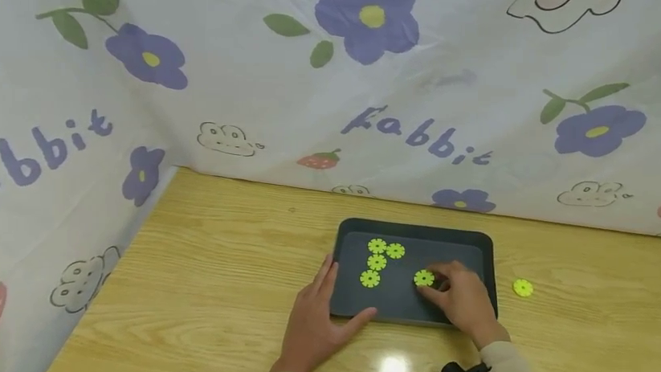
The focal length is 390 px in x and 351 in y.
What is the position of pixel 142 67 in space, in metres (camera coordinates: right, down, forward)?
(-0.247, -0.177, 0.580)

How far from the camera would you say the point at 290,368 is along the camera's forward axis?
0.531 m

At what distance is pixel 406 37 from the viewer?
0.414 meters

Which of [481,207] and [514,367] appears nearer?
[514,367]

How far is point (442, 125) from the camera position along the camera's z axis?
0.537 metres

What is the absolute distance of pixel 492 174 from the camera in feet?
1.992

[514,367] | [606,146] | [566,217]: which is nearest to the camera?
[514,367]

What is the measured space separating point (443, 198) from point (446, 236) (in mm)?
77

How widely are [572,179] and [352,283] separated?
40.1 cm

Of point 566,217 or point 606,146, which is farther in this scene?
point 566,217

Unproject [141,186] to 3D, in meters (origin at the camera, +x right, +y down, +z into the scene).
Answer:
(-0.314, 0.001, 0.737)

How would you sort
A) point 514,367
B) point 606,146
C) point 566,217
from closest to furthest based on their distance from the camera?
1. point 514,367
2. point 606,146
3. point 566,217

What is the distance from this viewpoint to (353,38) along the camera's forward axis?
0.443 metres

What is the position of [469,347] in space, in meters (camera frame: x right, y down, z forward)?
(0.205, 0.266, 0.559)

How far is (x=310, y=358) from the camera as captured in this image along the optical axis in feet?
1.777

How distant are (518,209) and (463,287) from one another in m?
0.246

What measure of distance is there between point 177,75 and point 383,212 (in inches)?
15.79

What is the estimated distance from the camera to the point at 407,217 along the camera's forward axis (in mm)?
712

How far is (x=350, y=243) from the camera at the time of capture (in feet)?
2.269

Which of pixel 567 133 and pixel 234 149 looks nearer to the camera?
pixel 567 133

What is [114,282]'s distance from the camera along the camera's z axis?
2.226 feet

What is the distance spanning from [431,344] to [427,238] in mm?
199

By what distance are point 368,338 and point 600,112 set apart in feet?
1.578
